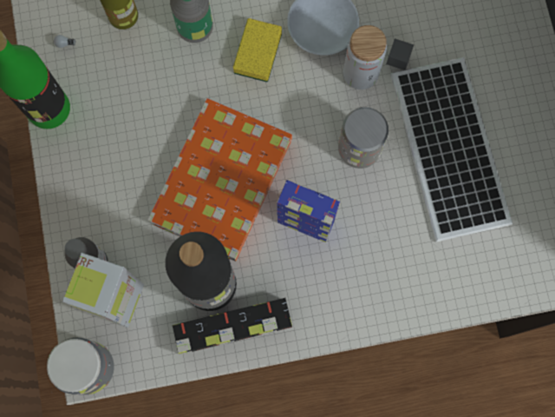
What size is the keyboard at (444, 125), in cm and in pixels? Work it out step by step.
True span ≈ 29.8 cm
Edge pixels: (428, 65), (474, 232)
Span in the image = √((474 - 428)² + (232 - 65)²) = 173 px
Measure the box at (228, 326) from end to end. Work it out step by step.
True span ≈ 18.3 cm
Edge pixels: (175, 340), (287, 312)
Span in the image = √((287 - 175)² + (340 - 312)²) = 115 px
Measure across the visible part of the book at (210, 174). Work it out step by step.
True span ≈ 15.8 cm
Edge pixels: (178, 159), (263, 198)
Span in the image = √((263 - 178)² + (198 - 159)²) = 94 px
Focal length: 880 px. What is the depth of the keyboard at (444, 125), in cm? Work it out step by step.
Distance = focal length · true span / span in the image = 880 · 29.8 / 173 = 151.6 cm
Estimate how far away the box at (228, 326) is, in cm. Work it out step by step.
Distance = focal length · true span / span in the image = 880 · 18.3 / 115 = 140.0 cm
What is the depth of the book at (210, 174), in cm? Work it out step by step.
Distance = focal length · true span / span in the image = 880 · 15.8 / 94 = 147.9 cm
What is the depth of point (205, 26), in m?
1.497
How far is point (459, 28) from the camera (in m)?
1.547
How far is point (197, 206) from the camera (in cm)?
144.8
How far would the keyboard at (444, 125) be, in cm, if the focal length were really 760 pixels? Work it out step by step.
Distance = focal length · true span / span in the image = 760 · 29.8 / 173 = 130.9 cm
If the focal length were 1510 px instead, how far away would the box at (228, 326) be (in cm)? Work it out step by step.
Distance = focal length · true span / span in the image = 1510 · 18.3 / 115 = 240.3 cm
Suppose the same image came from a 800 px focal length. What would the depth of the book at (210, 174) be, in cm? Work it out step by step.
Distance = focal length · true span / span in the image = 800 · 15.8 / 94 = 134.5 cm
